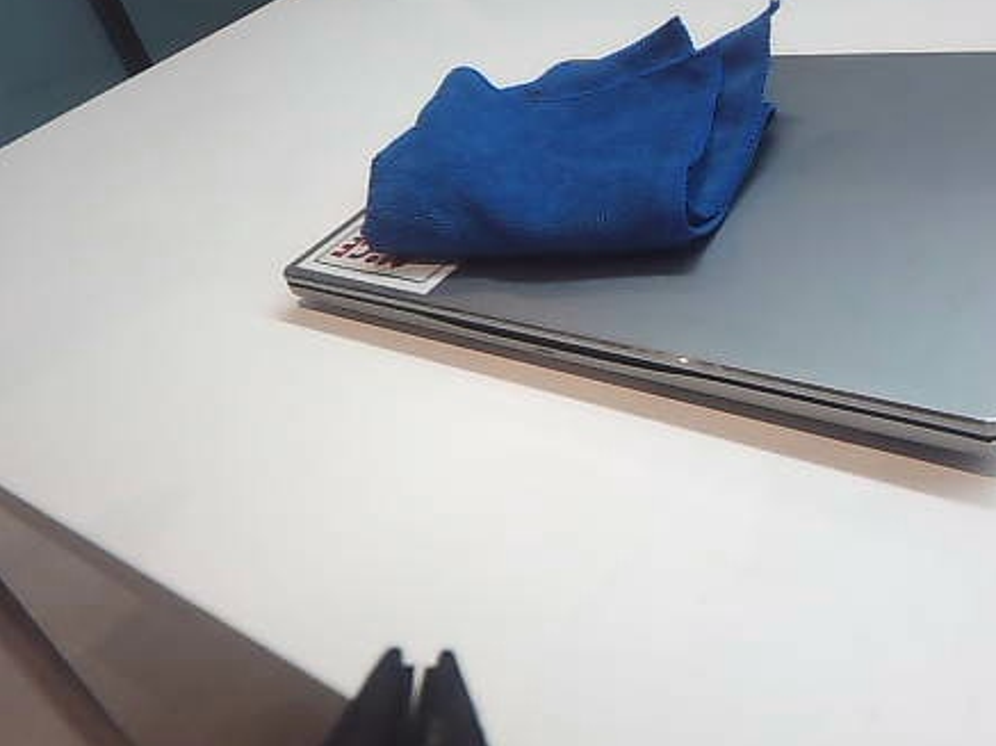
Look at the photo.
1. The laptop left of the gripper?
no
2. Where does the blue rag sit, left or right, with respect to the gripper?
right
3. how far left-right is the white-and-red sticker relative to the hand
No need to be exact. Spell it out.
left: six centimetres
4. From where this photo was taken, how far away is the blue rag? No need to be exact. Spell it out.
forty-five centimetres
